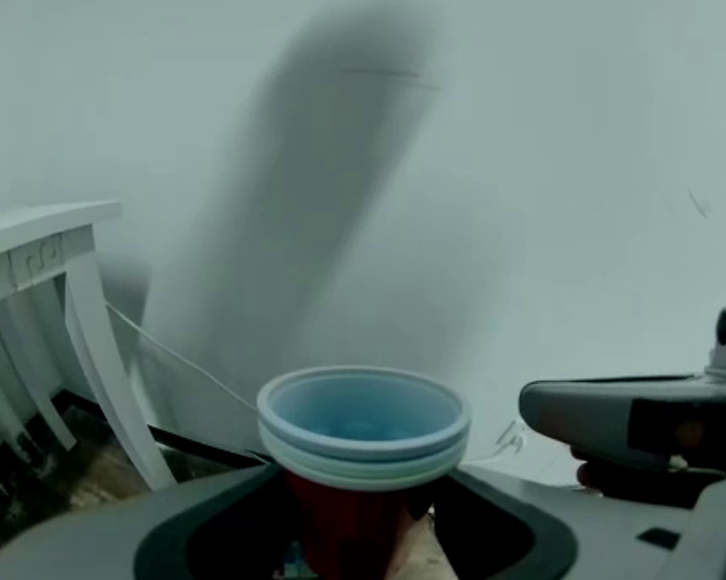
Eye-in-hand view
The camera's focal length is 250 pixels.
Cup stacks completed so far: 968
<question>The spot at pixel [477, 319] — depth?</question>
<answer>That's 42.7 cm.</answer>
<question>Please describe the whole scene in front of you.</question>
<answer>Nested cups with pale blue and greenish rims above a red body are between the gripper's dark-edged jaws. Behind them is a pale wall with a broad shadow and a thin white cord, with a white piece of furniture with legs at the left. A grey and black device juts in from the right.</answer>
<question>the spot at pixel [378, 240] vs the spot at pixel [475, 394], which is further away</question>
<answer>Looks like the spot at pixel [475, 394].</answer>
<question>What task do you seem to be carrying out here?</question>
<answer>Stacking or moving nested cups</answer>
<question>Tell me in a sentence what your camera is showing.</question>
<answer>A nested stack of cups, with a light blue one on top and a red one at the bottom, sits between the gripper's jaws in front of a pale wall.</answer>
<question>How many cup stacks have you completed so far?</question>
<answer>I have completed 968 cup stacks so far.</answer>
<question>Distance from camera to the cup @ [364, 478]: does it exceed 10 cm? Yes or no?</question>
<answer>No</answer>
